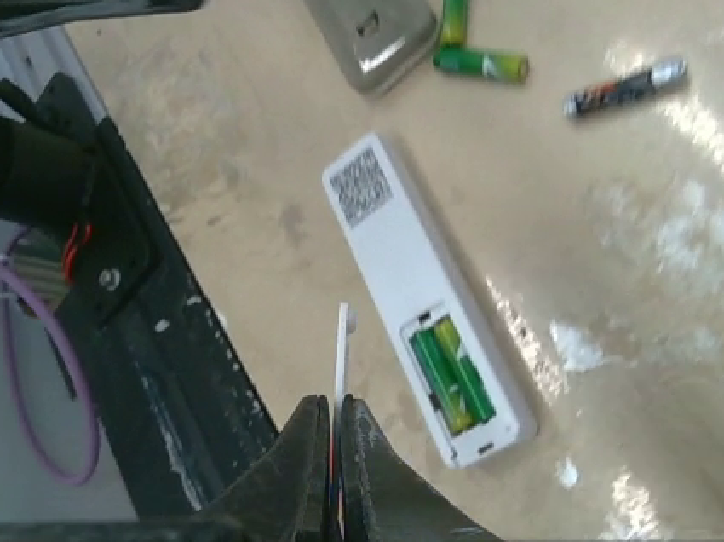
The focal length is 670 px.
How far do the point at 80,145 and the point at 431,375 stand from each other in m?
0.308

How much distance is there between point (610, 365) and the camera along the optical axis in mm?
247

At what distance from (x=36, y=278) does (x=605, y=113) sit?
1.270ft

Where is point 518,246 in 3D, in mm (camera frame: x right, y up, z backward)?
(64, 10, -276)

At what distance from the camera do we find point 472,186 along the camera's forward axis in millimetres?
294

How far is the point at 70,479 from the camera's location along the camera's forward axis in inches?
16.14

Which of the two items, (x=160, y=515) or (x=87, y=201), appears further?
(x=87, y=201)

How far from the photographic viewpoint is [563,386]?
25.5cm

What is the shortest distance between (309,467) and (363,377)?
21.2 cm

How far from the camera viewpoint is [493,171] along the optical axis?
29.0cm

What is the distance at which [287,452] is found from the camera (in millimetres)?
104

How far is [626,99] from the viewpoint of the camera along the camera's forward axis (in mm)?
257

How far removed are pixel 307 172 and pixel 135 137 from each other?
156 millimetres

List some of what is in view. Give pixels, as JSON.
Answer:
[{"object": "thin white back cover", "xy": [343, 358]}]

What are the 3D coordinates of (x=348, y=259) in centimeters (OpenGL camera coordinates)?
(-0.7, 0.5, -32.5)

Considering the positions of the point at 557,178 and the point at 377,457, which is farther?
the point at 557,178

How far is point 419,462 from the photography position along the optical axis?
28.3cm

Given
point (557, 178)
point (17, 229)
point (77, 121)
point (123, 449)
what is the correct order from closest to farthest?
point (557, 178) → point (123, 449) → point (77, 121) → point (17, 229)
